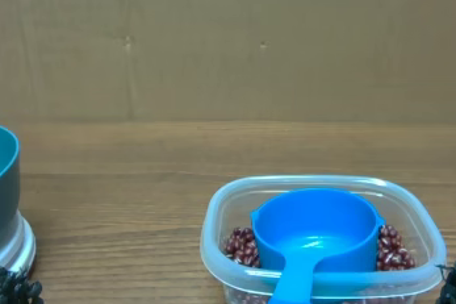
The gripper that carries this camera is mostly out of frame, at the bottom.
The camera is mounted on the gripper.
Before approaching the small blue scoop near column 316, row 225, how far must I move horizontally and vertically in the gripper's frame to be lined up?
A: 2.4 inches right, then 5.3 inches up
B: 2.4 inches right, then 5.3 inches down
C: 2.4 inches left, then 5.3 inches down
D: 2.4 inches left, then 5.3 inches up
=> B: 2.4 inches right, then 5.3 inches down
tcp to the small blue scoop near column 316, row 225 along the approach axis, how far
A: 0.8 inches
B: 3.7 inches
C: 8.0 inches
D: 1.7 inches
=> C: 8.0 inches
